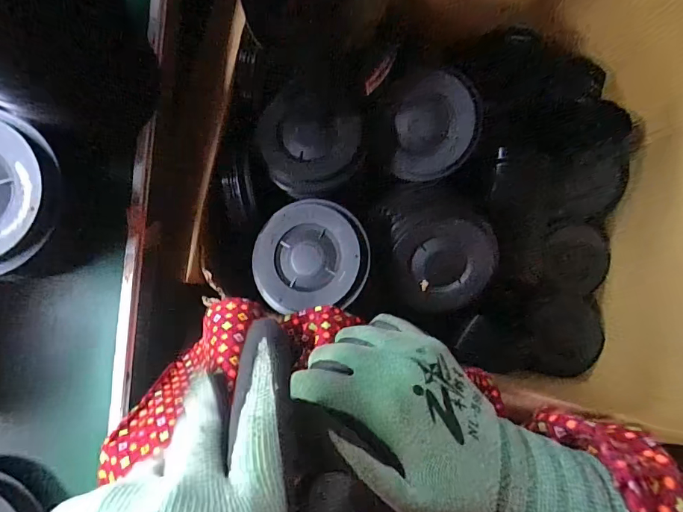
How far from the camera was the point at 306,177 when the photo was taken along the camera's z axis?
17.73 inches

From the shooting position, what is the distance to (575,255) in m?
0.699

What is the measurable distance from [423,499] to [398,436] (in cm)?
2.7

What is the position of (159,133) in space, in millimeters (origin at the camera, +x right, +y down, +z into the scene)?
(-179, -119, 398)

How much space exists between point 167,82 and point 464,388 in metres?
0.376

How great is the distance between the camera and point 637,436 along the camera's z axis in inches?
9.78

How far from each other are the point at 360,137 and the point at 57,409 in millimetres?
380

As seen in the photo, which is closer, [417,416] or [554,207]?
[417,416]

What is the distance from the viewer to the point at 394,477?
18.0 cm

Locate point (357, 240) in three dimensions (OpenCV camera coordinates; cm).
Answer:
(1.5, -1.5, 41.0)

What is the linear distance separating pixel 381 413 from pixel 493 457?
0.189 feet

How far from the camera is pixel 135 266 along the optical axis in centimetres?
36.5

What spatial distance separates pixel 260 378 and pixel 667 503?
205 millimetres

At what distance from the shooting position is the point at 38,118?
0.305 m

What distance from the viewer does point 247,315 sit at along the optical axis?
0.347m

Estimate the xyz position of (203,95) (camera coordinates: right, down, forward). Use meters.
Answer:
(-0.140, -0.162, 0.412)

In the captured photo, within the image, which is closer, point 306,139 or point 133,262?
point 133,262

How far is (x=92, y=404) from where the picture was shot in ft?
1.153

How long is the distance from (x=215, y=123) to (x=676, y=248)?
0.604m

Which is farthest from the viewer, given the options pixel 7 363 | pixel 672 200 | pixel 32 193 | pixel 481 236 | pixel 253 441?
pixel 672 200

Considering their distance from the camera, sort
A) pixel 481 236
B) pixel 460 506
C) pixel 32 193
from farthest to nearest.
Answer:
pixel 481 236 → pixel 32 193 → pixel 460 506

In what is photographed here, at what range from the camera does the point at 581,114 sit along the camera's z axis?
25.56 inches

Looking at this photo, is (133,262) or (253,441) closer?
(253,441)
